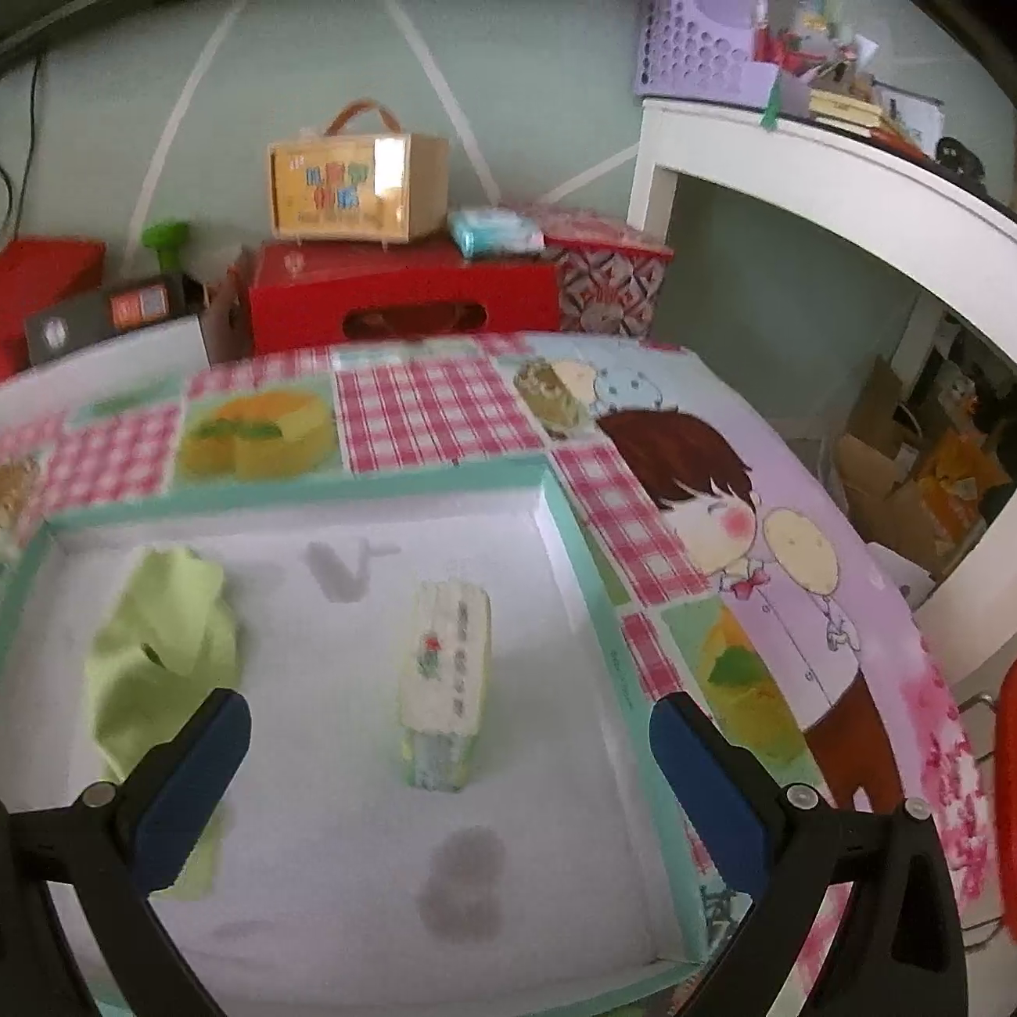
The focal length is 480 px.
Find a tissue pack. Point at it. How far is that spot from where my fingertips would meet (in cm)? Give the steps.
Where the fingertips would meet: pixel (450, 684), depth ~ 12.9 cm
Tissue pack: pixel (445, 681), depth ~ 12.3 cm
Ahead = object depth - fingertip depth = 12.3 - 12.9 = -0.6 cm
Right of the fingertips ~ -0.1 cm
Down from the fingertips ~ -0.2 cm
Straight-line distance = sqrt(ahead**2 + right**2 + down**2) = sqrt((-0.6)**2 + (-0.1)**2 + (-0.2)**2) = 0.6 cm
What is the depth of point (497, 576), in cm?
22.7
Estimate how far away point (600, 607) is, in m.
0.189
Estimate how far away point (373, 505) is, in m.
0.239
